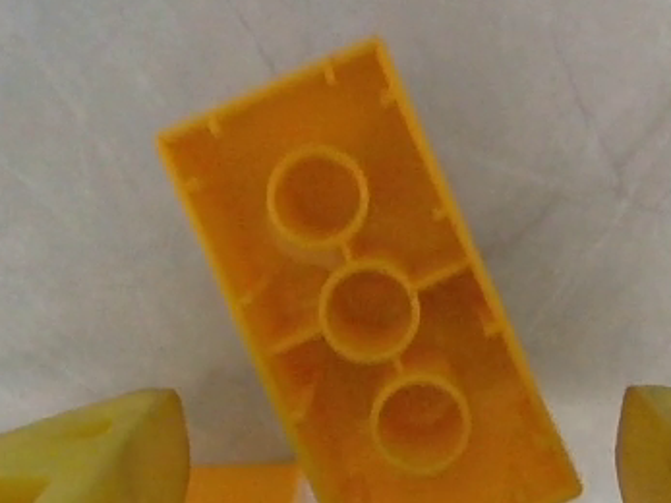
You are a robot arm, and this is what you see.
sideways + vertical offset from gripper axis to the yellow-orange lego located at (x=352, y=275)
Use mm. left by 6, up by 16
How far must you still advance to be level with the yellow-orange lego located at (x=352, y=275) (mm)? 10
